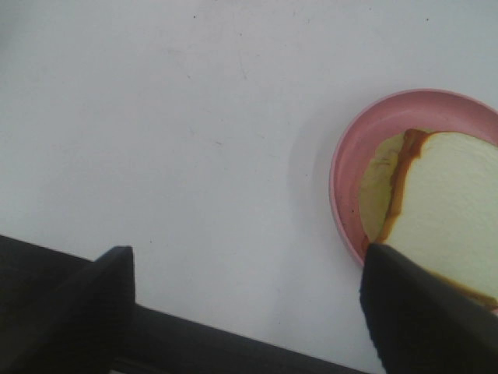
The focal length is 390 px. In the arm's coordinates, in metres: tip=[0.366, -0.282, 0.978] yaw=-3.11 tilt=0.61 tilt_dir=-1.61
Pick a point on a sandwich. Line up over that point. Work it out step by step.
Sandwich: at (443, 210)
Spot straight below the gripper: (230, 270)
Error right in the picture ≈ 0.176 m
Error up in the picture ≈ 0.048 m
Picture right, in the arm's axes = (cos(yaw), sin(yaw)) = (cos(-3.11), sin(-3.11)) = (-1.000, -0.032)
Picture up, in the arm's axes = (-sin(yaw), cos(yaw)) = (0.032, -1.000)
Move = error right × picture right + error up × picture up = 0.176 × (-1.000, -0.032) + 0.048 × (0.032, -1.000) = (-0.174, -0.054) m
New position = tip + move = (0.366, -0.282) + (-0.174, -0.054) = (0.192, -0.336) m
Distance to move = √((-0.174)² + (-0.054)²) = 0.182 m
Already lined up (within 0.02 m)? 0.182 ≥ 0.02, so no
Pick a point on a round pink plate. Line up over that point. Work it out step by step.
Round pink plate: at (342, 155)
Spot straight below the gripper: (230, 270)
Error right in the picture ≈ 0.107 m
Error up in the picture ≈ 0.107 m
Picture right, in the arm's axes = (cos(yaw), sin(yaw)) = (cos(-3.11), sin(-3.11)) = (-1.000, -0.032)
Picture up, in the arm's axes = (-sin(yaw), cos(yaw)) = (0.032, -1.000)
Move = error right × picture right + error up × picture up = 0.107 × (-1.000, -0.032) + 0.107 × (0.032, -1.000) = (-0.104, -0.110) m
New position = tip + move = (0.366, -0.282) + (-0.104, -0.110) = (0.262, -0.392) m
Distance to move = √((-0.104)² + (-0.110)²) = 0.151 m
Already lined up (within 0.02 m)? 0.151 ≥ 0.02, so no
